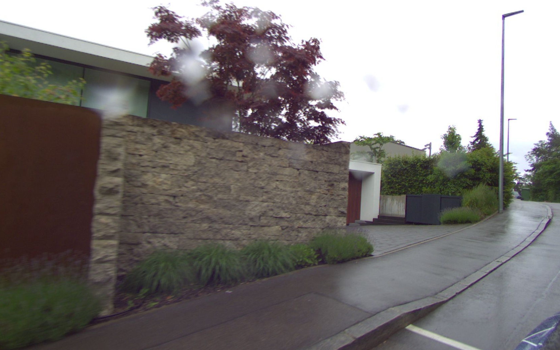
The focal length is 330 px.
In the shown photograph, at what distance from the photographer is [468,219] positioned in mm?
11496

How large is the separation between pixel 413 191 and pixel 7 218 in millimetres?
16951

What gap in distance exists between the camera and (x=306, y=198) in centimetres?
588

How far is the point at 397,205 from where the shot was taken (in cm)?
1746

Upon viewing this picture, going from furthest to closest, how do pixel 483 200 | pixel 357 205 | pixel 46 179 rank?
1. pixel 357 205
2. pixel 483 200
3. pixel 46 179

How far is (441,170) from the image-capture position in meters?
15.5

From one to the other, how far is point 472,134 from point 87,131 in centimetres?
4360

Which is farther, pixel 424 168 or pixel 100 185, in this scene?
pixel 424 168

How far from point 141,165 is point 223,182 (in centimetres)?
124

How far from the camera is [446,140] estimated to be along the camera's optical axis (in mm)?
15709

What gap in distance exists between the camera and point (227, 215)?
522 centimetres

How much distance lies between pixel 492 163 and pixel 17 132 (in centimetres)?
1670

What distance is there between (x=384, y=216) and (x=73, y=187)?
15030 millimetres

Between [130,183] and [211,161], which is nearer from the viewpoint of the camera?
[130,183]

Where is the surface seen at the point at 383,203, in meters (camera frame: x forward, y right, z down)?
(18.06, 5.52, 1.49)

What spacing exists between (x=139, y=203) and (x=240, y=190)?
5.01 feet

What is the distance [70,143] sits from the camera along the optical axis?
3.16 metres

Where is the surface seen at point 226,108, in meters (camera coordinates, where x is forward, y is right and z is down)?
(6.68, -1.08, -1.30)

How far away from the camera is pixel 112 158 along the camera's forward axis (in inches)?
127

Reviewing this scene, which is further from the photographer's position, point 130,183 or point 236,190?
point 236,190

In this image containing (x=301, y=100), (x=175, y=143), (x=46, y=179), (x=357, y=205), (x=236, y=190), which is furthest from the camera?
(x=357, y=205)

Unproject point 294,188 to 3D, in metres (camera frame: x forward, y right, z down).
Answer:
(5.81, 0.24, 0.22)

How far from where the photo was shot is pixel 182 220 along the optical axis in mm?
4881
